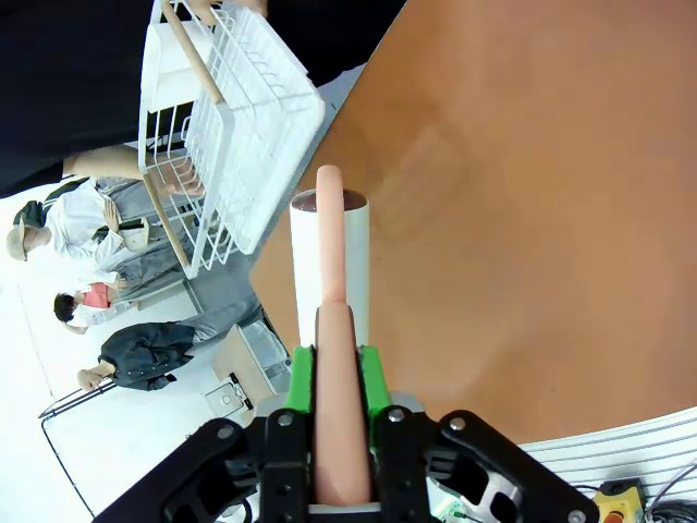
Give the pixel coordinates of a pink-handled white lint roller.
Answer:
(353, 272)

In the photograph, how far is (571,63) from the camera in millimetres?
316

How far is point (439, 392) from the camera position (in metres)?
0.67

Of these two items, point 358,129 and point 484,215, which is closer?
point 484,215

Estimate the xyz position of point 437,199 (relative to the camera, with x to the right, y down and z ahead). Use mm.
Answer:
(121, -94, 526)

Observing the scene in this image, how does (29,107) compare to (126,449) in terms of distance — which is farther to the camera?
(126,449)

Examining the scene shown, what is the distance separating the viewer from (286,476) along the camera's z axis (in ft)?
0.29

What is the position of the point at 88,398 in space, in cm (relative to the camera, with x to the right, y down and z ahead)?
(-225.3, 112.4, 276.8)

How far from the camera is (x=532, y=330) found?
0.47m

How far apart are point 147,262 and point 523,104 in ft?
12.06

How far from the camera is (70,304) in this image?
267.1 centimetres

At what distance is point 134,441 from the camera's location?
279.0 cm

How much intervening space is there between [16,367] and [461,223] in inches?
155.36

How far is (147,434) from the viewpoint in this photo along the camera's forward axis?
2859 mm

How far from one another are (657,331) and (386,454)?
1.317 ft

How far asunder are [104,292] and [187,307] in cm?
198.0

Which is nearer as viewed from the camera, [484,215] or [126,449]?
[484,215]

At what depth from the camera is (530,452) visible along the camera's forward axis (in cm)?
65.6
